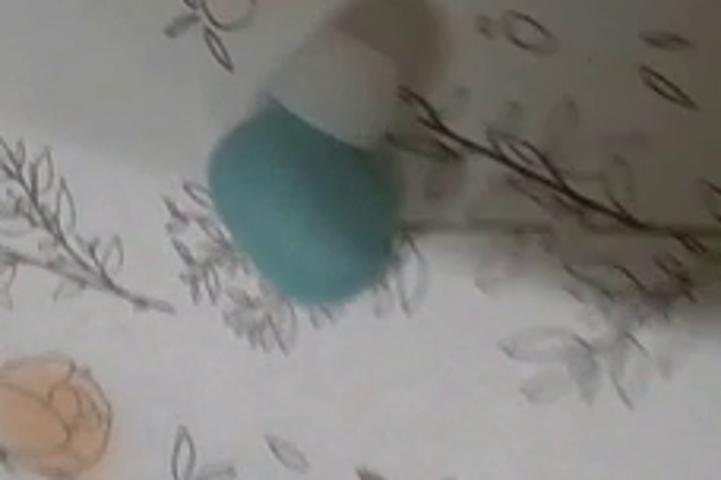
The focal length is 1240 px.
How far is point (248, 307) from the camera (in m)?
0.141
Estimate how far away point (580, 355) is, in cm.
13.0
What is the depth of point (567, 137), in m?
0.123
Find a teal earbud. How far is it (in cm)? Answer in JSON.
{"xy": [305, 194], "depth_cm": 12.4}
